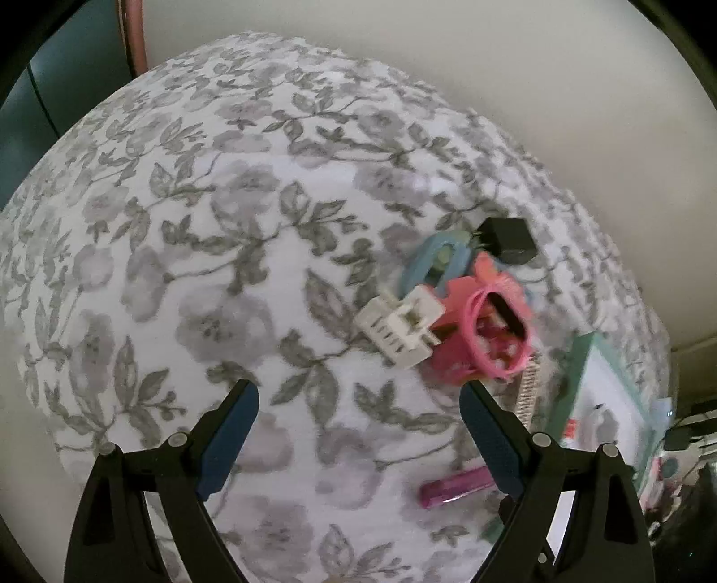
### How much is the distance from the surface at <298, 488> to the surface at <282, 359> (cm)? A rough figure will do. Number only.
9

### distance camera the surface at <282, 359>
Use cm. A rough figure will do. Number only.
18

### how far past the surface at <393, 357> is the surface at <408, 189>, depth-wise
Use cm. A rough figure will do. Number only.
5

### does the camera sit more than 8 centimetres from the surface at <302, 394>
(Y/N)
Y.

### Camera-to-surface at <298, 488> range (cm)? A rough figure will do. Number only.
15

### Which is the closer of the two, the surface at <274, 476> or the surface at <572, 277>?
surface at <274, 476>

